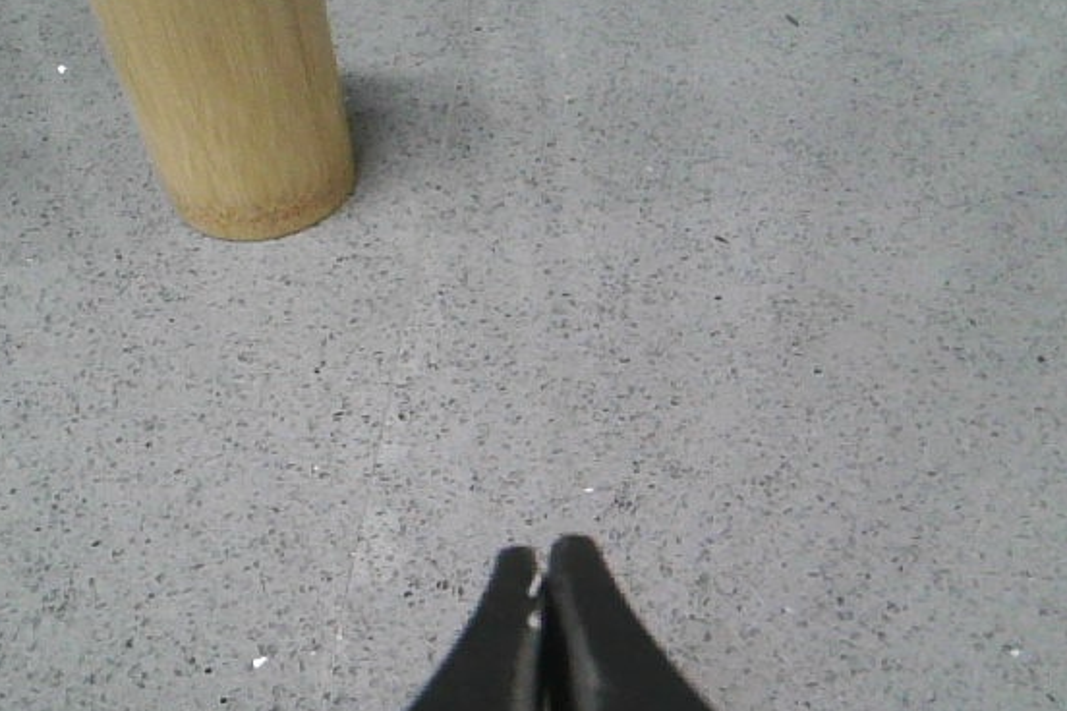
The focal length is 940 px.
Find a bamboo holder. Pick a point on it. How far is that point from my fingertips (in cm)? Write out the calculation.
Where the fingertips would meet: at (559, 613), depth ~ 11.7 cm
Bamboo holder: at (209, 10), depth ~ 30.5 cm
Ahead = object depth - fingertip depth = 30.5 - 11.7 = 18.8 cm
Right of the fingertips ~ -11.1 cm
Down from the fingertips ~ -14.2 cm
Total distance = sqrt(ahead**2 + right**2 + down**2) = sqrt(18.8**2 + (-11.1)**2 + (-14.2)**2) = 26.0 cm
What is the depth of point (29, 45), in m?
0.475
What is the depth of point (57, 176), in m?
0.408
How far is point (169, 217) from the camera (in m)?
0.391
